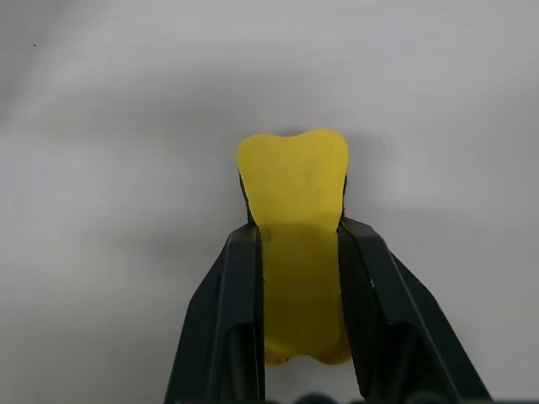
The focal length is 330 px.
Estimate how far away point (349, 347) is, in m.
0.086
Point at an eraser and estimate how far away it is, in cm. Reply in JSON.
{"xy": [294, 219], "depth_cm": 9.2}
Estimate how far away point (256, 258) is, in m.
0.074
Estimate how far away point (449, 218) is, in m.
0.120
